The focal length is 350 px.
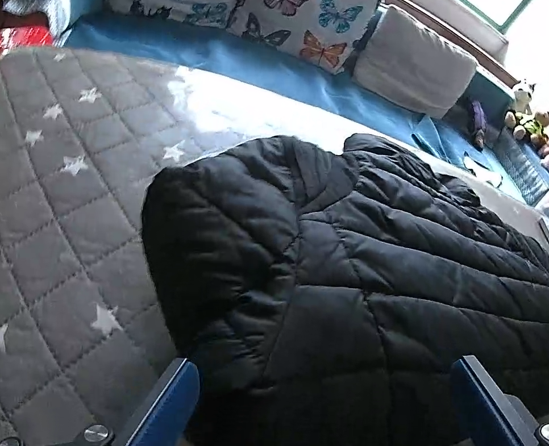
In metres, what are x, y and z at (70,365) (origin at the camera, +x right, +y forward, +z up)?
(-0.174, 0.238, -0.111)

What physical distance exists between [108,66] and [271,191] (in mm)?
412

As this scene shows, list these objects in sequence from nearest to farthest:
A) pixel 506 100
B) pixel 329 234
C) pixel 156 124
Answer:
pixel 329 234, pixel 156 124, pixel 506 100

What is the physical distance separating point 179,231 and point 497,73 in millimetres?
2958

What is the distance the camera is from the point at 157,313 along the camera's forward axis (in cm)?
28.7

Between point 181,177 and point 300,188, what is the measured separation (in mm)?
94

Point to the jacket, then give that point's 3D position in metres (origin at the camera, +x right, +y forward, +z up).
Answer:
(362,289), at (0.055, 0.212, -0.042)

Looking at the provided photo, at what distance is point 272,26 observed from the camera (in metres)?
1.582

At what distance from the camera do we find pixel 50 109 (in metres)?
0.387

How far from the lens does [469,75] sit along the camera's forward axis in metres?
1.835

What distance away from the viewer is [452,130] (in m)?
1.958

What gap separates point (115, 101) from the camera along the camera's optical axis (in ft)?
1.378

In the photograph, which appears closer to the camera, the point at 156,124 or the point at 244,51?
the point at 156,124

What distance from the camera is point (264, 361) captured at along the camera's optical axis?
0.165 metres

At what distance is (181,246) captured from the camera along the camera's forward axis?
202mm

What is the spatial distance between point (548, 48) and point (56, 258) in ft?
10.512

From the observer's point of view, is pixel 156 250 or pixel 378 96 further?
pixel 378 96

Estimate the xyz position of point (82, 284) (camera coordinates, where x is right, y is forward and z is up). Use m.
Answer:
(-0.177, 0.281, -0.051)

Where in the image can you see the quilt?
(15, 209)
